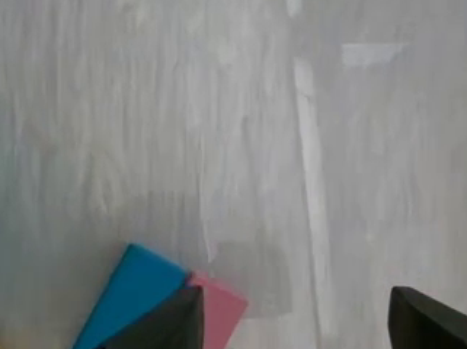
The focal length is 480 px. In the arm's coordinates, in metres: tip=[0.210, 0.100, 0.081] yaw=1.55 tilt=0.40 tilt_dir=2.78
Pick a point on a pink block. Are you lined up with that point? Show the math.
Pink block: pixel (216, 313)
Going straight down, the gripper lands at: (251, 271)
Error right in the picture ≈ -0.016 m
Error up in the picture ≈ -0.015 m
Picture right, in the arm's axes = (cos(yaw), sin(yaw)) = (cos(1.55), sin(1.55)) = (0.021, 1.000)
Picture up, in the arm's axes = (-sin(yaw), cos(yaw)) = (-1.000, 0.021)
Move = error right * picture right + error up * picture up = -0.016 * (0.021, 1.000) + (-0.015) * (-1.000, 0.021) = (0.015, -0.016) m
Goal = tip + move = (0.210, 0.100) + (0.015, -0.016) = (0.225, 0.084) m
Distance to move = sqrt(0.015^2 + (-0.016)^2) = 0.022 m
Lined up (within 0.02 m)? 0.022 >= 0.02, so no
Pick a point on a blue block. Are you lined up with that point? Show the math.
Blue block: pixel (124, 301)
Going straight down, the gripper lands at: (251, 271)
Error right in the picture ≈ -0.050 m
Error up in the picture ≈ -0.009 m
Picture right, in the arm's axes = (cos(yaw), sin(yaw)) = (cos(1.55), sin(1.55)) = (0.021, 1.000)
Picture up, in the arm's axes = (-sin(yaw), cos(yaw)) = (-1.000, 0.021)
Move = error right * picture right + error up * picture up = -0.050 * (0.021, 1.000) + (-0.009) * (-1.000, 0.021) = (0.008, -0.050) m
Goal = tip + move = (0.210, 0.100) + (0.008, -0.050) = (0.218, 0.050) m
Distance to move = sqrt(0.008^2 + (-0.050)^2) = 0.051 m
Lined up (within 0.02 m)? 0.051 >= 0.02, so no
